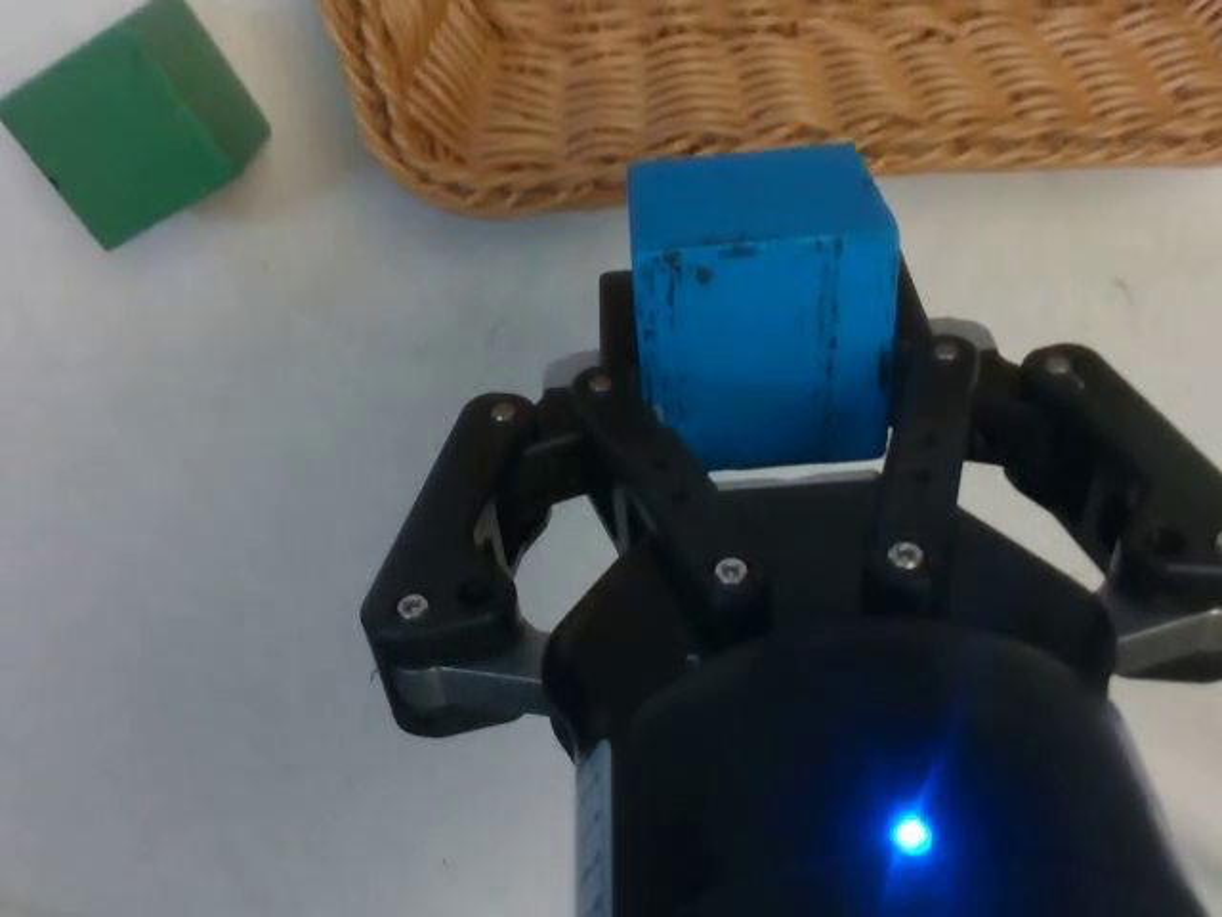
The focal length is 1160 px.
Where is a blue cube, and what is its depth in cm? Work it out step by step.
Position in the image: (766, 253)
Opposite edges: (636, 317), (897, 299)
Apparent size = sqrt((897 - 636)**2 + (317 - 299)**2) = 262 px
Actual size ~ 4.2 cm
Distance from the camera = focal length * actual size / apparent size = 1160 * 4.2 / 262 = 18.6 cm
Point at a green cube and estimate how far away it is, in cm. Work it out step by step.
Position in the image: (142, 123)
Opposite edges: (51, 183), (227, 65)
Apparent size = sqrt((227 - 51)**2 + (183 - 65)**2) = 212 px
Actual size ~ 6.5 cm
Distance from the camera = focal length * actual size / apparent size = 1160 * 6.5 / 212 = 35.6 cm
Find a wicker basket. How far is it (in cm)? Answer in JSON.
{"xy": [506, 106], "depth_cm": 35.2}
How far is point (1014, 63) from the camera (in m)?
0.352
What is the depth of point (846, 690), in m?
0.116
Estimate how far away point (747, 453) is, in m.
0.204
